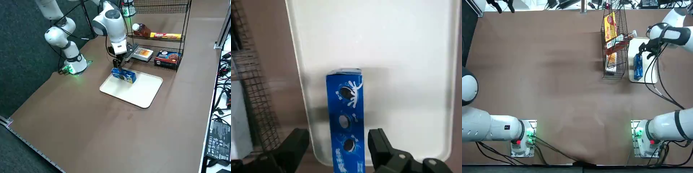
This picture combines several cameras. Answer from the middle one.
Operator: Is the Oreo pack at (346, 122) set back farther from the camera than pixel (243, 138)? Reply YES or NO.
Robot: NO
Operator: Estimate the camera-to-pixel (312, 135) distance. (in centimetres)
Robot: 29.3
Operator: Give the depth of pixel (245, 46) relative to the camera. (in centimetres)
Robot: 26.6
